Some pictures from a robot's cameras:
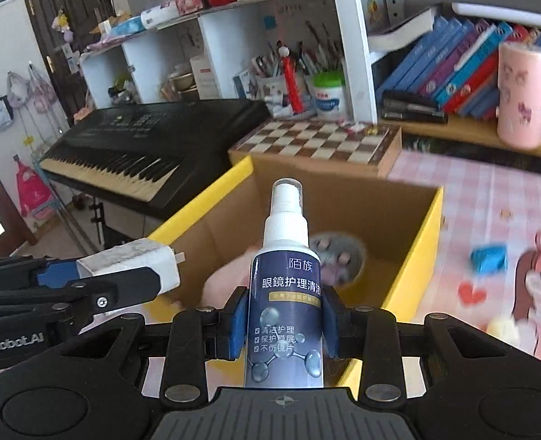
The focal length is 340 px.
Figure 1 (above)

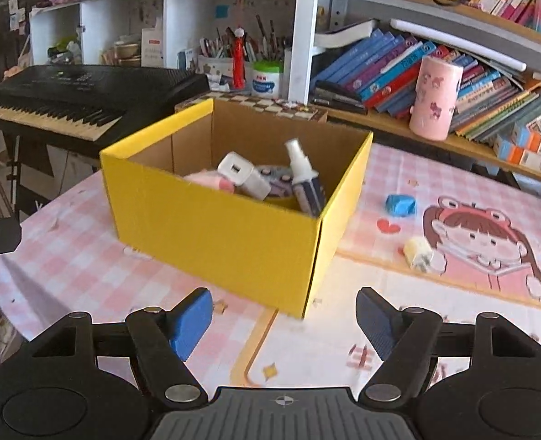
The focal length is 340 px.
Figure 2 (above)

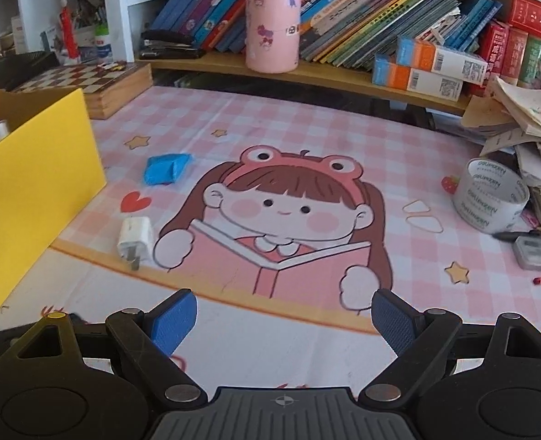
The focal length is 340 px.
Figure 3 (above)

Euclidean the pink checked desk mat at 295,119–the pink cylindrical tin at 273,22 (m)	0.15
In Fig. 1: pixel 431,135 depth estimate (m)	0.54
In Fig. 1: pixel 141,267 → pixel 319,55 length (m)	0.75
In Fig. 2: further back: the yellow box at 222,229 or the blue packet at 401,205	blue packet
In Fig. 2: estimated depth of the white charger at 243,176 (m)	0.35
